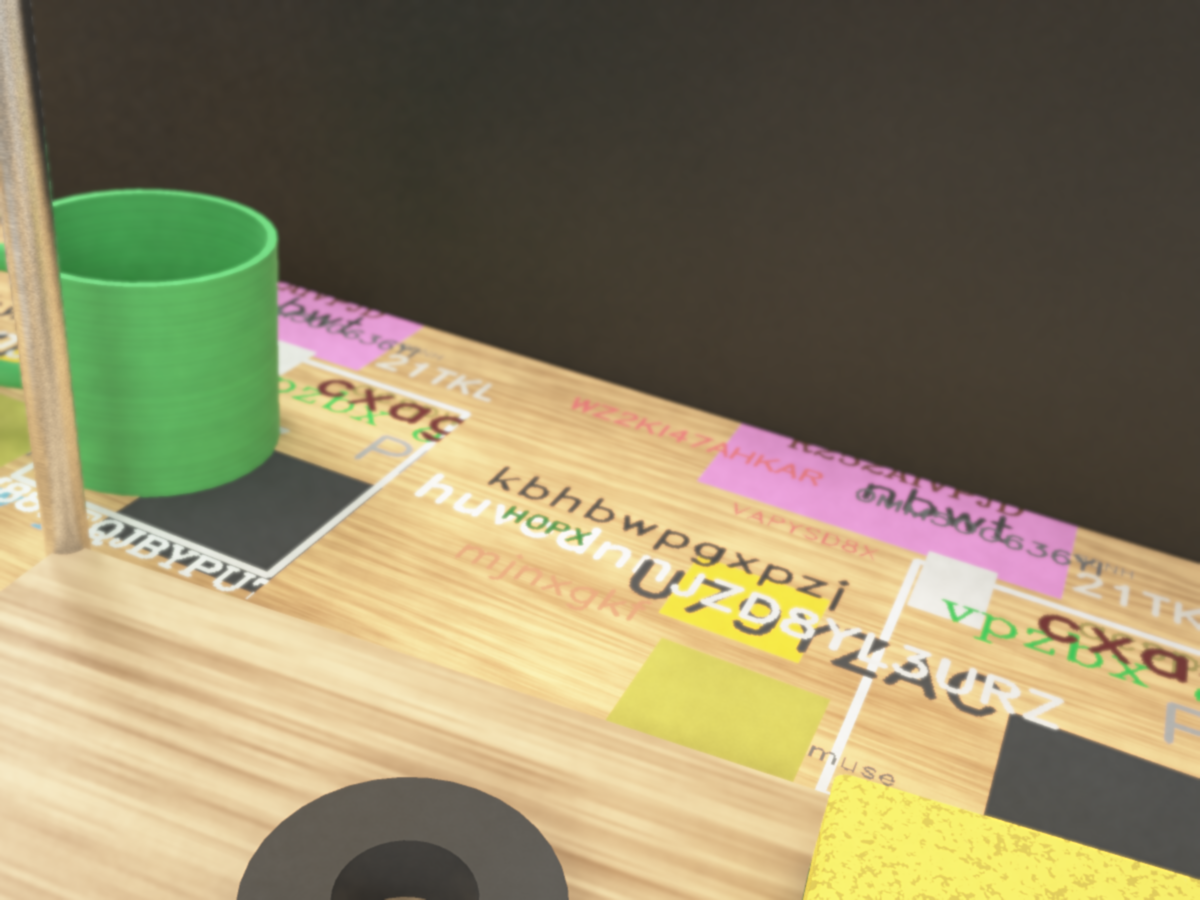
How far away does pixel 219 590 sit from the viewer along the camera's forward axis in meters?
0.41

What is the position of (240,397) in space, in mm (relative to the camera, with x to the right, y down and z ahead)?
(-126, -18, 450)

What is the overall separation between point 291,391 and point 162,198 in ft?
0.30

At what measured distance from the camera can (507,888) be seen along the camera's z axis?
0.28 metres

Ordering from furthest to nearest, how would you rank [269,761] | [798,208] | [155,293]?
[798,208] > [155,293] > [269,761]

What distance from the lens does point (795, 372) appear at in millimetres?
522

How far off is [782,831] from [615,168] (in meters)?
0.28

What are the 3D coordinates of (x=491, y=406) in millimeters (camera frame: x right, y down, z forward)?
(-45, -18, 531)

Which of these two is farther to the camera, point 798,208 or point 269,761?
point 798,208

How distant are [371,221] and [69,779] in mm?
318

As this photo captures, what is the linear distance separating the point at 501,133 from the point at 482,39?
0.04 m

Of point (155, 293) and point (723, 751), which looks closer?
point (723, 751)

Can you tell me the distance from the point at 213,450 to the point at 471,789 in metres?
0.20

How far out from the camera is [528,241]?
548mm

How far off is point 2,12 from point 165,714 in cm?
18.4

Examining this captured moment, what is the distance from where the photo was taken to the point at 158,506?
0.44 meters

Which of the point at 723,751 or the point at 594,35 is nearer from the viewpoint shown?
the point at 723,751

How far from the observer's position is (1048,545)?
1.594ft

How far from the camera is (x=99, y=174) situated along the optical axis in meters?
0.63

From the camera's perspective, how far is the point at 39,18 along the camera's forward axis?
23.86 inches

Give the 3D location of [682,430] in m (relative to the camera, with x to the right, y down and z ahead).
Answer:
(0.034, -0.008, 0.532)

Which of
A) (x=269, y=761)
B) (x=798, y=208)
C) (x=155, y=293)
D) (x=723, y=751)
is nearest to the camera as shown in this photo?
(x=269, y=761)

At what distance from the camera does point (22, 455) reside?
1.513 ft
